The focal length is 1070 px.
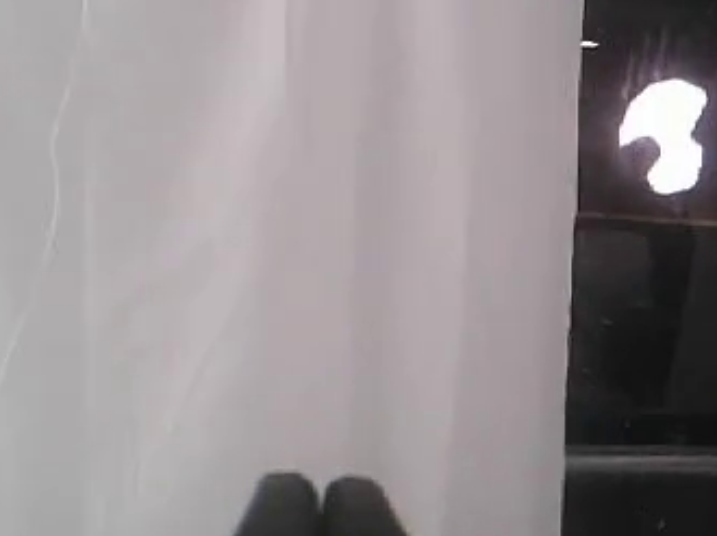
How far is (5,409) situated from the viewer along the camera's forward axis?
31.56 inches

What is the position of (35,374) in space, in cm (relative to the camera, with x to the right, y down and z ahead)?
(-24.5, 8.1, 80.4)

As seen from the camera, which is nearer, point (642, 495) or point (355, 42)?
point (355, 42)

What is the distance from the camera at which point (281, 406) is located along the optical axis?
0.852 meters

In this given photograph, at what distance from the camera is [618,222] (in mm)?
1340

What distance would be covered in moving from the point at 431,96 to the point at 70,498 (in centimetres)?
42.1

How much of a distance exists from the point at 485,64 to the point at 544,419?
0.303 meters

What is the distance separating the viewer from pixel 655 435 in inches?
54.68

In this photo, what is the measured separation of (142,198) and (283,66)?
0.491 ft

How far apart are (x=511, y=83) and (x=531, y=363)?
234 millimetres

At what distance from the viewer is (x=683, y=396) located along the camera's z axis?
1392mm

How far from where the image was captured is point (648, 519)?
1439mm

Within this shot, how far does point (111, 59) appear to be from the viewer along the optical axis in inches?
31.24

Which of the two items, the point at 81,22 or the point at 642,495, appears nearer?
the point at 81,22

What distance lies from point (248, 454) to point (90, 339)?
6.12 inches

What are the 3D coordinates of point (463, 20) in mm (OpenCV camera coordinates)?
(83, -197, 854)

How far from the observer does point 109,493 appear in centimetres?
82.7

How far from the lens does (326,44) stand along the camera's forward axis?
833mm

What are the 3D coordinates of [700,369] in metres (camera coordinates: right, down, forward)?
(0.437, 0.131, 1.393)

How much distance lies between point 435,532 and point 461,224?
25.8 cm

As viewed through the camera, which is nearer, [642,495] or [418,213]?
[418,213]
